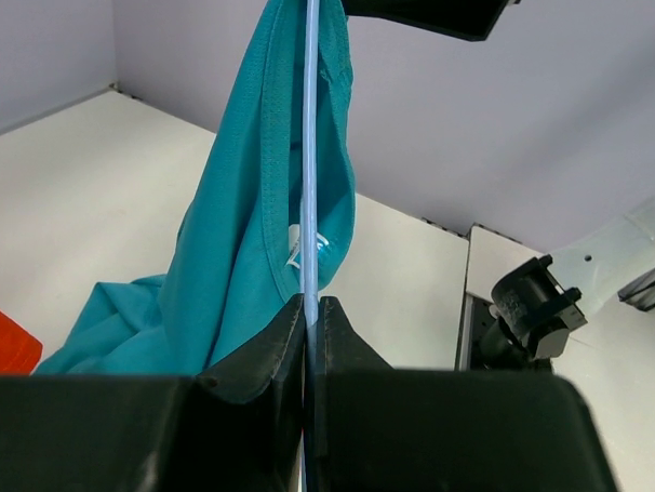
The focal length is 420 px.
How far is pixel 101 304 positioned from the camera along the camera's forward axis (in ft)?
1.427

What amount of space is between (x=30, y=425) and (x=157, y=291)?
0.456 m

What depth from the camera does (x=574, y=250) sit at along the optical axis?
0.425 m

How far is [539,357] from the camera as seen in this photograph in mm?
451

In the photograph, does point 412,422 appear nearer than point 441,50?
Yes

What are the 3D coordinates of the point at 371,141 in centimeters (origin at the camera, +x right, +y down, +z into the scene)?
(7.5, -17.9, 72.7)

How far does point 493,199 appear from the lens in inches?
28.29

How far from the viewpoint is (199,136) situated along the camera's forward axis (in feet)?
2.407

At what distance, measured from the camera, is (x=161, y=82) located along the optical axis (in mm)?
788

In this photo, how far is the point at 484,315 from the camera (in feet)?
1.881

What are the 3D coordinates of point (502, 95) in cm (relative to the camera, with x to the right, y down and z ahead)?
(25.8, -22.2, 62.5)

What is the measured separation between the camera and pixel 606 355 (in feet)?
1.934

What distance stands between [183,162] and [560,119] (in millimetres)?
573

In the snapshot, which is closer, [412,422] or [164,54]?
[412,422]

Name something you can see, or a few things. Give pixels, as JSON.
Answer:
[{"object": "t-shirt", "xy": [245, 228]}]

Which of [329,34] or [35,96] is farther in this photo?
[35,96]

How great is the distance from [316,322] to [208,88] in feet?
2.455
